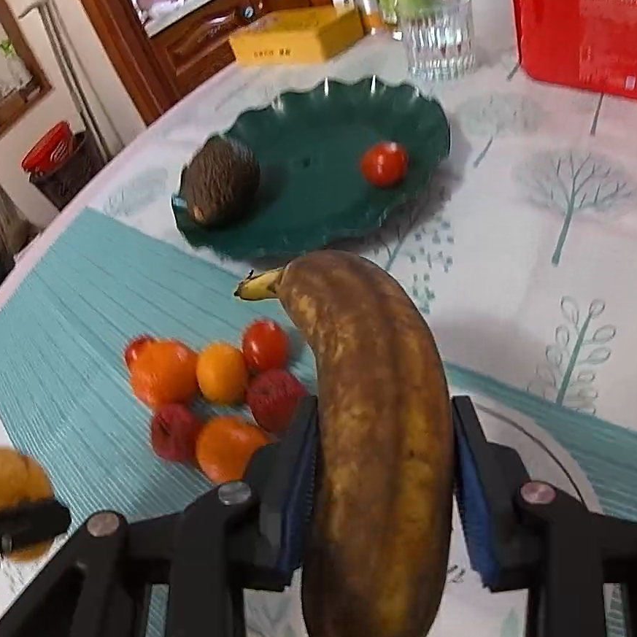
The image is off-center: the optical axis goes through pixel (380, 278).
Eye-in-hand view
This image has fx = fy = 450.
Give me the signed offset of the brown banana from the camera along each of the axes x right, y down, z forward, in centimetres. -0.1, 4.9, 8.1
